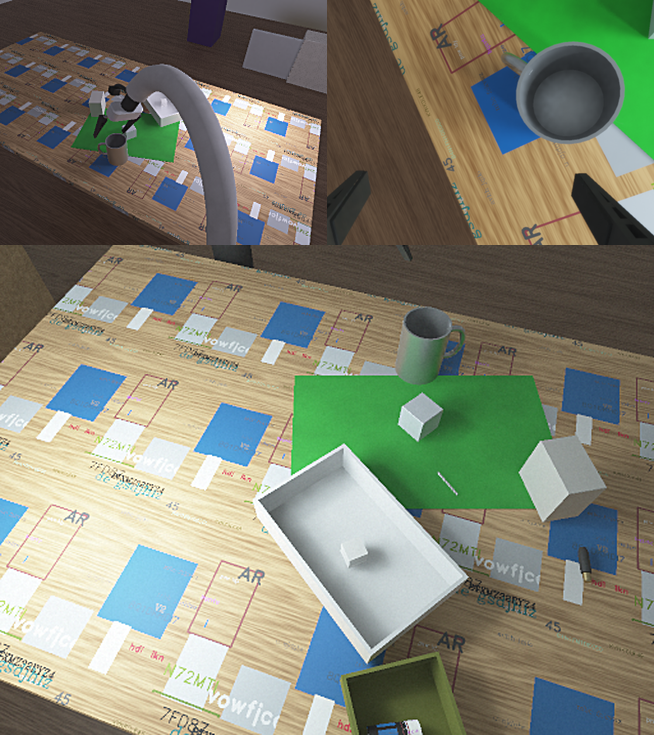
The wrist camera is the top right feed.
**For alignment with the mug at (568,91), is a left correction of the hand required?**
no

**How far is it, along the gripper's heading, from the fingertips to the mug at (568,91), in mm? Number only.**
195

